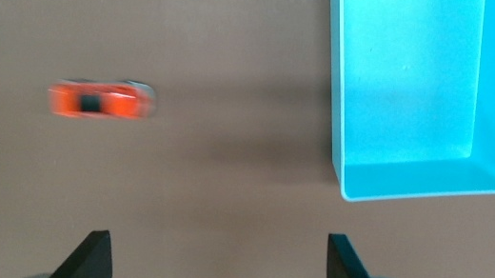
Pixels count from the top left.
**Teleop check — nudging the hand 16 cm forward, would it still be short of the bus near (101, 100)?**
yep

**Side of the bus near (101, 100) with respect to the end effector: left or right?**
left

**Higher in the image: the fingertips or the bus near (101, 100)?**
the bus near (101, 100)

